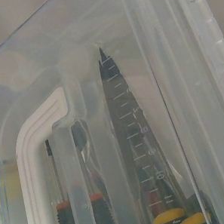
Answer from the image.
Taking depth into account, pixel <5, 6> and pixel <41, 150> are 34.1 cm apart.
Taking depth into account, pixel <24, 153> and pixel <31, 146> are 0.7 cm apart.
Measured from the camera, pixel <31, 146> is 18.4 cm away.
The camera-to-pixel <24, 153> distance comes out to 18.6 cm.
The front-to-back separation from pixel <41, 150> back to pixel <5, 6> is 26.6 cm.
